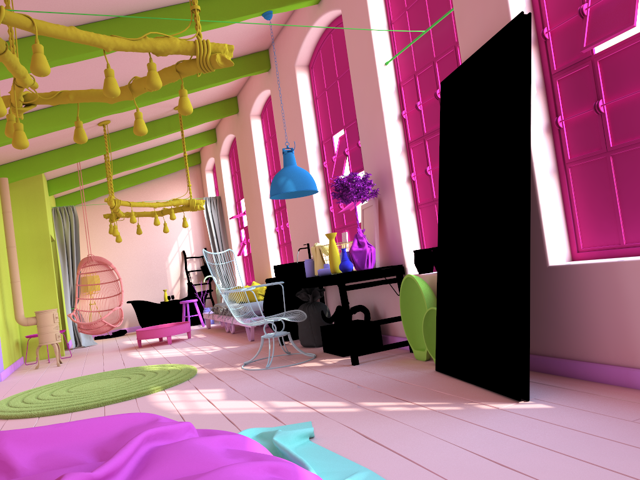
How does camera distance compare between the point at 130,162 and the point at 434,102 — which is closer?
the point at 434,102

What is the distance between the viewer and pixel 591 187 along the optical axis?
3422 mm

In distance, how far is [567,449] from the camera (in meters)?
2.32

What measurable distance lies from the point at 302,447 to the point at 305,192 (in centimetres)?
370

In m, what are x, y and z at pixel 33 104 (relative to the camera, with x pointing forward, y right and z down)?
(4.20, -2.17, -1.08)

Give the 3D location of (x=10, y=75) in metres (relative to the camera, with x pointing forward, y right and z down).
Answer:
(5.04, -2.81, -1.55)

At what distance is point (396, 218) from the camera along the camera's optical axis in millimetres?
5221

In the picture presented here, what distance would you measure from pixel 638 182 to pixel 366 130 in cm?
289

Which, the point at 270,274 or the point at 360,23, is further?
the point at 270,274

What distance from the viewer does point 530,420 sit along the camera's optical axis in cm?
275

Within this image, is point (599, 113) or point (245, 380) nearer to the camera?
point (599, 113)

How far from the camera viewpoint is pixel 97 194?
41.7ft

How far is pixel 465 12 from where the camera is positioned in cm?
399

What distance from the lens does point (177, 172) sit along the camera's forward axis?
13604mm

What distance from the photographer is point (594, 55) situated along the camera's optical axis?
3.28 metres

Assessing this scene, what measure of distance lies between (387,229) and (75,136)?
2.86 meters

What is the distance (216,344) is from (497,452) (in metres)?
6.00

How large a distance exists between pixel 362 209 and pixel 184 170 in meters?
8.88

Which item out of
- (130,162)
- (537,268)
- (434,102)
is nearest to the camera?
(537,268)

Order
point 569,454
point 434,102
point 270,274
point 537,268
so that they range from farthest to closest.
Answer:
point 270,274 → point 434,102 → point 537,268 → point 569,454

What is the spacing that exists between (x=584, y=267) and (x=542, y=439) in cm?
123

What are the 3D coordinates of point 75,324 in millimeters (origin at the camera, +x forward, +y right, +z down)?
(10647, -4700, 1492)

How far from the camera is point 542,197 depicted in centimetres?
356
